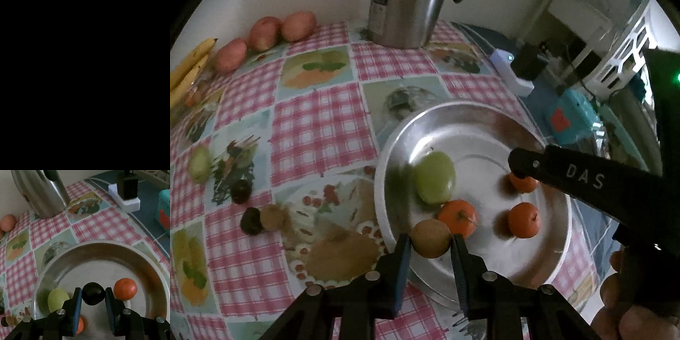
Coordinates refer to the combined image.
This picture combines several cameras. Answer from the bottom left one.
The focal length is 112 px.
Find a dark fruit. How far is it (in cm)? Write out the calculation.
Location: (93, 293)
Edge pixels: (86, 283), (98, 303)
Span in the image = √((98 − 86)² + (303 − 283)²) = 23 px
True span ≈ 2.6 cm
Distance from the camera = focal length × true span ÷ span in the image = 112 × 2.6 ÷ 23 = 12.7 cm
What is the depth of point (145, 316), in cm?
15.5
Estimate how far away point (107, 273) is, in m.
0.203
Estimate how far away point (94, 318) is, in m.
0.177
